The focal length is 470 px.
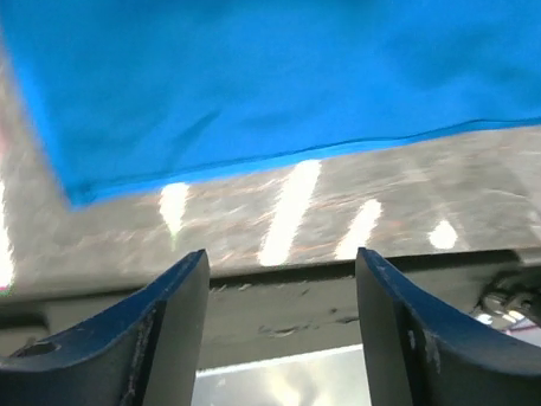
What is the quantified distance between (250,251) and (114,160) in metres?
0.119

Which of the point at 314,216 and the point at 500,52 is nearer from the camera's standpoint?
the point at 500,52

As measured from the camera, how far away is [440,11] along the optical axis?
22.2cm

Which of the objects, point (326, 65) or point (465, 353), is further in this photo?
point (326, 65)

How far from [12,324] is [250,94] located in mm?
201

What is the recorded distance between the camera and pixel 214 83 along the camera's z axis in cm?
21.4

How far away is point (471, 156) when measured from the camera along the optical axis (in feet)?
1.029

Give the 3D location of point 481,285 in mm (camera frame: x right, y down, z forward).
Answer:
(219, 86, 471)

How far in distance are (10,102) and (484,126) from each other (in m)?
0.265

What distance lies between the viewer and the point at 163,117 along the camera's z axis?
0.717 feet

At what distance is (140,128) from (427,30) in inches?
5.86

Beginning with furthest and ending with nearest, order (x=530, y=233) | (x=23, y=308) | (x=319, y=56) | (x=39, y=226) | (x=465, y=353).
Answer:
(x=530, y=233) → (x=23, y=308) → (x=39, y=226) → (x=319, y=56) → (x=465, y=353)

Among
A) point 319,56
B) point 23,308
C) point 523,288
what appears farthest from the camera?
point 523,288

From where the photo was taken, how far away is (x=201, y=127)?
0.751 feet

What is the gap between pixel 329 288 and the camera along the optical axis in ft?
1.250

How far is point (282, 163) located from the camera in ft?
0.862

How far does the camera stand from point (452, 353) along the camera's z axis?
72mm

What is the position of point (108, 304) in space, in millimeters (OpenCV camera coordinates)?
(-106, 67, 306)

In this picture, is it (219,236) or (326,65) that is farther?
(219,236)

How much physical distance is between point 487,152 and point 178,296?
27.5 centimetres

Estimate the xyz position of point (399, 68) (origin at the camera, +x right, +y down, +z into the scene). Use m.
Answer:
(0.067, -0.070, 0.239)

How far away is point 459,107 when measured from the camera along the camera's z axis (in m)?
0.273
